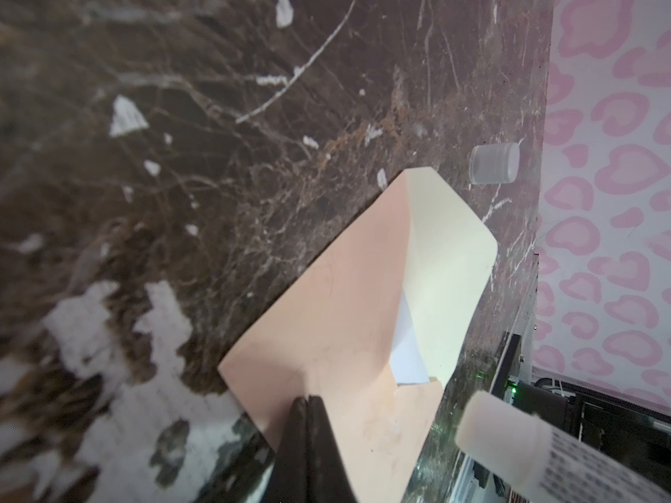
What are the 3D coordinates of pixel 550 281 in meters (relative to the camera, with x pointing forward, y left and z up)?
(0.614, -0.425, -0.056)

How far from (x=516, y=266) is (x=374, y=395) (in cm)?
36.3

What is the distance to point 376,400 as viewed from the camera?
0.445ft

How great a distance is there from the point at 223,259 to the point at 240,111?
35 millimetres

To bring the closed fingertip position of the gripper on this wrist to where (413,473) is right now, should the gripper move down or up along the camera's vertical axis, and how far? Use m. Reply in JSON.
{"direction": "down", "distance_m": 0.087}

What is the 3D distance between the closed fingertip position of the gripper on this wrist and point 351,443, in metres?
0.044

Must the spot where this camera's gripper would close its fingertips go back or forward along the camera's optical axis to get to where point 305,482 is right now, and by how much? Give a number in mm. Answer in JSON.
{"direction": "back", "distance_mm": 31}

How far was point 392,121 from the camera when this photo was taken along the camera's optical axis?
125 millimetres

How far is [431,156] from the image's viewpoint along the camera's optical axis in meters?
0.160

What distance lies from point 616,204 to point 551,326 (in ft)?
0.848

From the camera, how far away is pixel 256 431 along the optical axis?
84 mm

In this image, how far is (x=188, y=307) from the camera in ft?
0.209

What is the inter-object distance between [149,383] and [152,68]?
0.204ft

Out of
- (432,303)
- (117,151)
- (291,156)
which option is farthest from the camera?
(432,303)

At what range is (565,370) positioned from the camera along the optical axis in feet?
2.207

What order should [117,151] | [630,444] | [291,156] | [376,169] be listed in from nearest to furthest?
[117,151] → [291,156] → [376,169] → [630,444]

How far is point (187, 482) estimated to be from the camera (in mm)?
68

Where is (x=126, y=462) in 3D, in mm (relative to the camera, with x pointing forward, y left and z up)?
(56, 45, -43)

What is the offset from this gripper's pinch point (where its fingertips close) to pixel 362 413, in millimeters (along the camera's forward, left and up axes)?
(34, -22, -17)

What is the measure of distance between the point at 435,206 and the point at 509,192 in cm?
20.6

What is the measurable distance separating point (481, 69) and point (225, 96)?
209 millimetres

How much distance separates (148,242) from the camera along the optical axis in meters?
0.055

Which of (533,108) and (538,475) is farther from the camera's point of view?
(533,108)

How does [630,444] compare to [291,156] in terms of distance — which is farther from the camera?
[630,444]

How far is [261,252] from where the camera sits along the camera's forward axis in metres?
0.078

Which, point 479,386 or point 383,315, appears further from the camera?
point 479,386

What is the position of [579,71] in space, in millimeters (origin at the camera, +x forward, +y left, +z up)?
(468, -364, 255)
